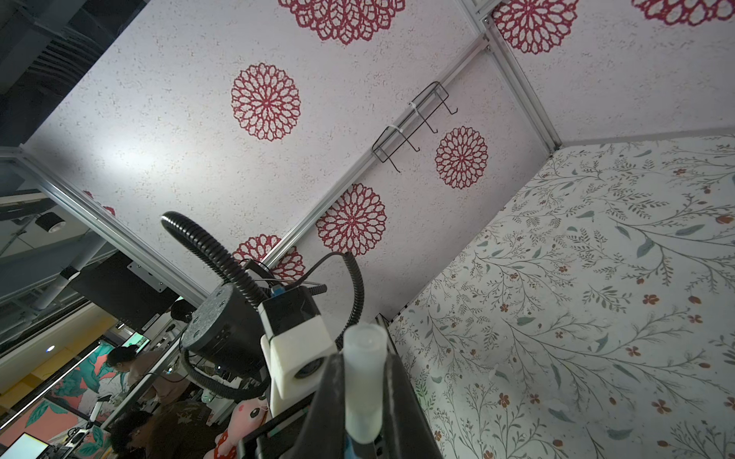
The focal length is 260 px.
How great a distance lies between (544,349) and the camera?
1.363ft

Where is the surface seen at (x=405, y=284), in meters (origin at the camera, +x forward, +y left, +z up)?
(0.821, -0.128, -0.185)

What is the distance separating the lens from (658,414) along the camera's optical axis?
0.950 feet

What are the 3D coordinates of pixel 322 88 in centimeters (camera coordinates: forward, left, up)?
(66.7, 11.0, 32.6)

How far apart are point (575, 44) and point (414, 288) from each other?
0.700m

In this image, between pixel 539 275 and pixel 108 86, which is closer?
pixel 539 275

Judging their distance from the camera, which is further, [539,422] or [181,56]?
[181,56]

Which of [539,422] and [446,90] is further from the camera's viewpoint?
[446,90]

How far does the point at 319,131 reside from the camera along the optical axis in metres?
0.685

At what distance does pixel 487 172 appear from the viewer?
79.9cm

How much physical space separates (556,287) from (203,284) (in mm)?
835

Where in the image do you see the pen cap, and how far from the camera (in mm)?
[364, 381], 85 mm

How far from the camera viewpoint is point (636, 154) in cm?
53.9

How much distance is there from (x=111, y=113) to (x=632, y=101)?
1175 mm

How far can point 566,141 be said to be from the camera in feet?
2.520

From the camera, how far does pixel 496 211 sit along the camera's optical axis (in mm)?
830

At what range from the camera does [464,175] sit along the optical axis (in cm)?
78.6

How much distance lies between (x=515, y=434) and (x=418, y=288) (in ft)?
1.555
